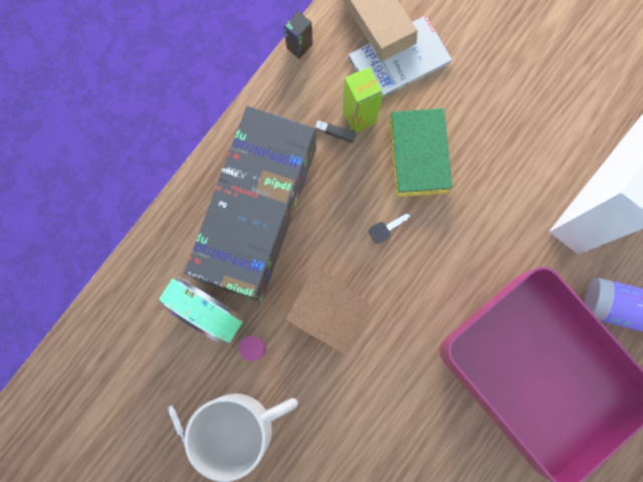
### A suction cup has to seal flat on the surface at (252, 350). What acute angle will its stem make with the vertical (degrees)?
Approximately 0 degrees.

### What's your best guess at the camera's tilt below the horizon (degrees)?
Approximately 81 degrees.

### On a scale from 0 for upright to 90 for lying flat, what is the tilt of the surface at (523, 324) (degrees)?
Approximately 90 degrees.

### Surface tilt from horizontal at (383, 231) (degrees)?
Approximately 1 degree.

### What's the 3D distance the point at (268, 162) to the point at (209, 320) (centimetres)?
Approximately 17 centimeters.

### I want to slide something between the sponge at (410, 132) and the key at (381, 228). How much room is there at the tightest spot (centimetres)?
Approximately 2 centimeters.

